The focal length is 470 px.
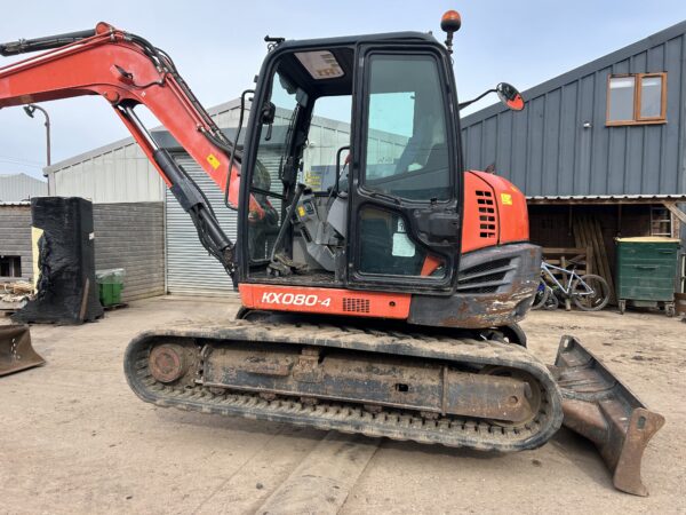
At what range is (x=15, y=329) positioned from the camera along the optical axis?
5.56 m

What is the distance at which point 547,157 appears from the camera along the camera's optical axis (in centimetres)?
1143

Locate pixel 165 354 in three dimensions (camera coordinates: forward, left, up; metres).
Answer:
(3.48, 1.32, -0.71)

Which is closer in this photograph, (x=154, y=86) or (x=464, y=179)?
(x=464, y=179)

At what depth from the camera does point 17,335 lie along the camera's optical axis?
223 inches

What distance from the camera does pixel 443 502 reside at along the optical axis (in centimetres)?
290

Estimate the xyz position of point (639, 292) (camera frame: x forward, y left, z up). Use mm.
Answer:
(9570, -6042, -710)

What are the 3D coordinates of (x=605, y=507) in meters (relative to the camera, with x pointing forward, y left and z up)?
(2.87, -1.60, -1.52)

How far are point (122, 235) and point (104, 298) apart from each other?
1.81 m

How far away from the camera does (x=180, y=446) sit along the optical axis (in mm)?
3615

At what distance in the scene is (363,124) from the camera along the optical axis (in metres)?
3.20

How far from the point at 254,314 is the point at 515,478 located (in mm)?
2342

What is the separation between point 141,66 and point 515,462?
467 centimetres

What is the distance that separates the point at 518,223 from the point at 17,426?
4.43 metres

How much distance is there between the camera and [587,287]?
10.2 meters

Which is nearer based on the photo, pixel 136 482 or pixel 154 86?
pixel 136 482

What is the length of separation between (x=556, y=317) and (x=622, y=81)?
5.83m

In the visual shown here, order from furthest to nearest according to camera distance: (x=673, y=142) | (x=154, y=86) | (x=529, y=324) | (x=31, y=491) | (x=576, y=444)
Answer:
1. (x=673, y=142)
2. (x=529, y=324)
3. (x=154, y=86)
4. (x=576, y=444)
5. (x=31, y=491)

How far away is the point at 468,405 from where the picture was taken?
119 inches

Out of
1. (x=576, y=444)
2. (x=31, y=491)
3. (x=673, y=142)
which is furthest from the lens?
(x=673, y=142)

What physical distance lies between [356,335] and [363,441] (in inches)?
42.5

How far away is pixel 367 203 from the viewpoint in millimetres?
3182

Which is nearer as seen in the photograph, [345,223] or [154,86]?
[345,223]
